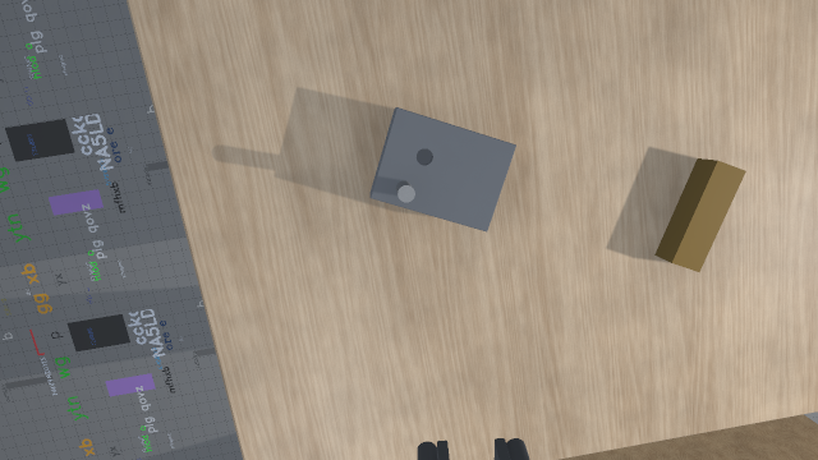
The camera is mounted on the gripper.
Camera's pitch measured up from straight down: 13°
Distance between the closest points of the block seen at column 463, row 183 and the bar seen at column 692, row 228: 13.3cm
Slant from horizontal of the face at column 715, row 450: 90°
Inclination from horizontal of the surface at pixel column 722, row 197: 0°
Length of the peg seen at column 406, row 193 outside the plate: 2.4cm
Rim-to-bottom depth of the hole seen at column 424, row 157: 0.8cm
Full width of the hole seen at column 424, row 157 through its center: 1.0cm
